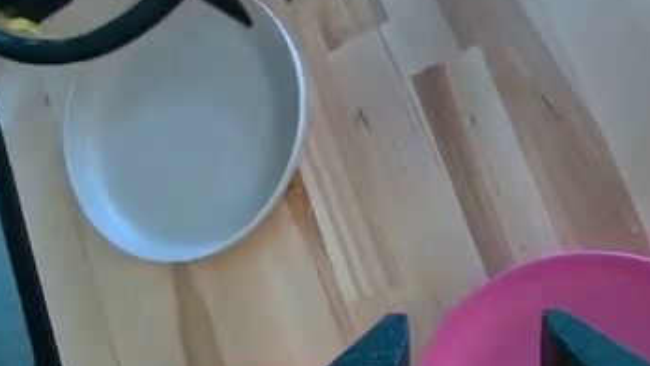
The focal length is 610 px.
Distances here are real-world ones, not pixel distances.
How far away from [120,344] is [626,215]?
346 millimetres

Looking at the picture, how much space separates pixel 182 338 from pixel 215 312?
0.105 feet

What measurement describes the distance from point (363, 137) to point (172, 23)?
0.566ft

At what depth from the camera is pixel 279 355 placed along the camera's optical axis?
15.16 inches

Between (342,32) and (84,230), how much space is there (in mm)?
237

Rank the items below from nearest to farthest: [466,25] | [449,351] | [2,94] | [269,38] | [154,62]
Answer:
[449,351] < [466,25] < [269,38] < [154,62] < [2,94]

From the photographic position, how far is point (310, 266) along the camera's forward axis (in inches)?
15.10

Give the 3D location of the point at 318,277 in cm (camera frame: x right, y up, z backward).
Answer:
(-0.3, -5.9, -38.1)

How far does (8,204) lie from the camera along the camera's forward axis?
0.507 meters

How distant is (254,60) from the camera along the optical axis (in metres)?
0.423

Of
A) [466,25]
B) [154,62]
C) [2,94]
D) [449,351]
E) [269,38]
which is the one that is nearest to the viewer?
[449,351]

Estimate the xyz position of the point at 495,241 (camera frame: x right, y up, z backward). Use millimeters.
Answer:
(97, -33, -334)

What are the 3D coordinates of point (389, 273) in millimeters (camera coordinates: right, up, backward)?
(39, -54, -360)

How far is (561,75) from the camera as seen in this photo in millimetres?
330

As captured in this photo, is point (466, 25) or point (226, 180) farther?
point (226, 180)

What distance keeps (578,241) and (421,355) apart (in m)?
0.106

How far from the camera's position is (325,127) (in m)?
0.393

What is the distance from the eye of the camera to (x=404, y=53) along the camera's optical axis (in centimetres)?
37.5

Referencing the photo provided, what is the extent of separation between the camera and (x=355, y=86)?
387 mm

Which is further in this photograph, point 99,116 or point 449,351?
point 99,116

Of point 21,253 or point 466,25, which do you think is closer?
point 466,25

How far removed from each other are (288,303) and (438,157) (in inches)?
5.18

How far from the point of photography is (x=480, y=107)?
0.349m
